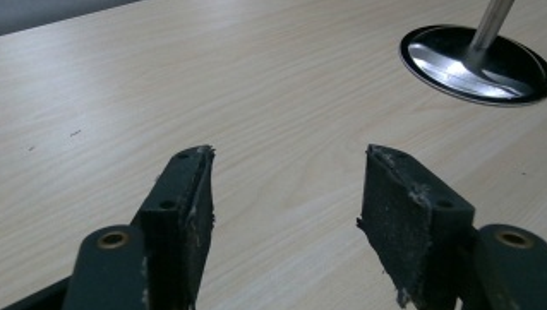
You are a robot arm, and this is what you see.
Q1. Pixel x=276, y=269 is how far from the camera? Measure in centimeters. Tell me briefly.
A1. It's roughly 22.2 centimeters from the lens.

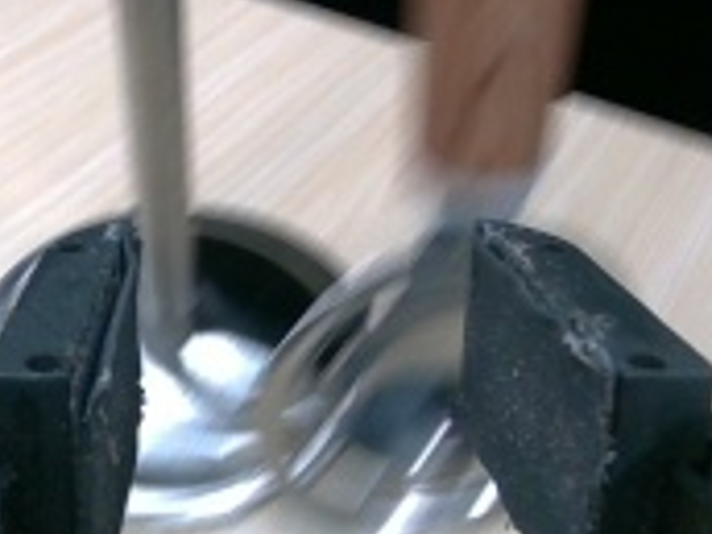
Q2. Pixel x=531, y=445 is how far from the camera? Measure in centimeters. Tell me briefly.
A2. It's roughly 8.8 centimeters from the lens.

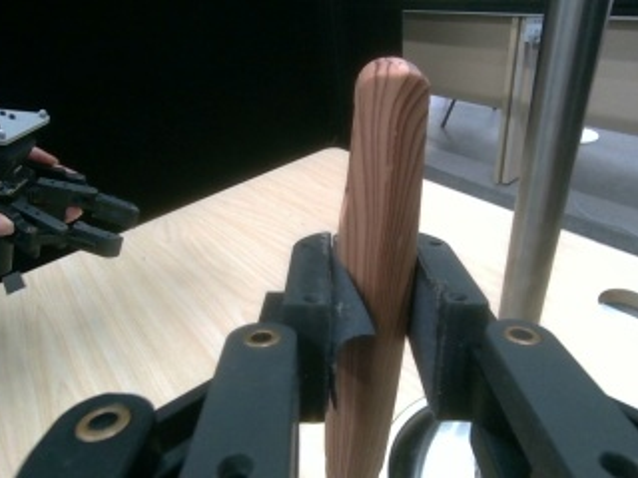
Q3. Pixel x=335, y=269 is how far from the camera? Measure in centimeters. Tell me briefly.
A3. It's roughly 9.4 centimeters from the lens.

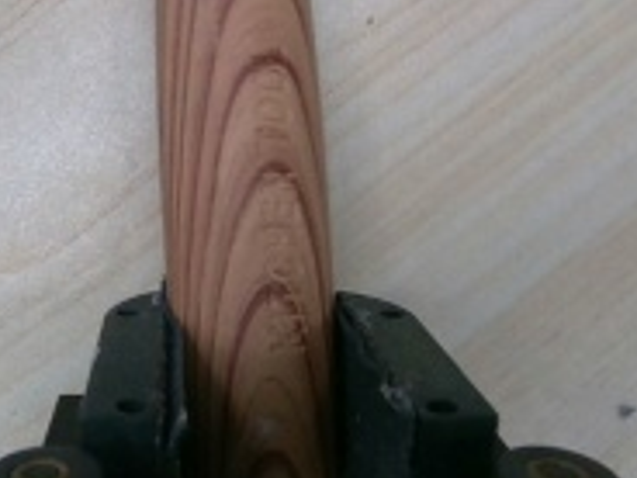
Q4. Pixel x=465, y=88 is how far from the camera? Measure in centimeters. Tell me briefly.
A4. It's roughly 12.1 centimeters from the lens.

